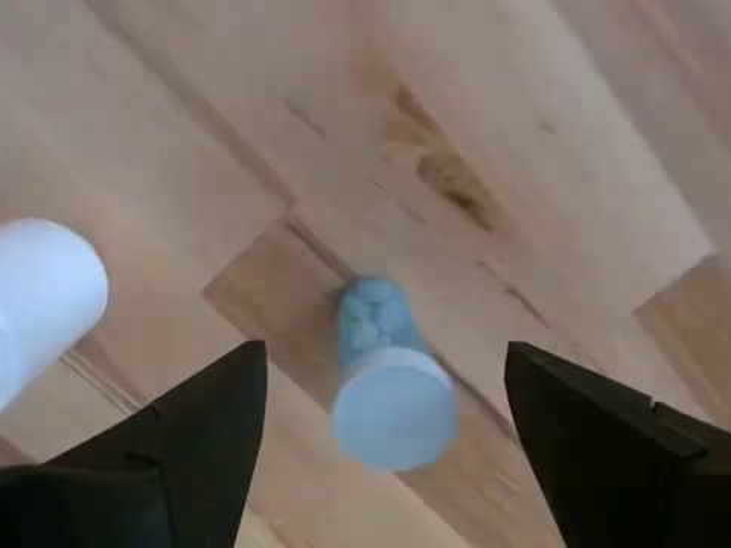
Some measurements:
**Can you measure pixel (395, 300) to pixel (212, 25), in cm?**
Somewhere around 9.3 centimetres.

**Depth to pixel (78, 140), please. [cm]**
I'd say 13.7 centimetres.

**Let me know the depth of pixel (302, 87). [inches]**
5.4 inches from the camera.

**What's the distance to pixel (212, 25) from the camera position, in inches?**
5.2 inches.

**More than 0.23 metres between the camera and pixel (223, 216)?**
no

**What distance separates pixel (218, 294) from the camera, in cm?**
Approximately 15.4 centimetres.

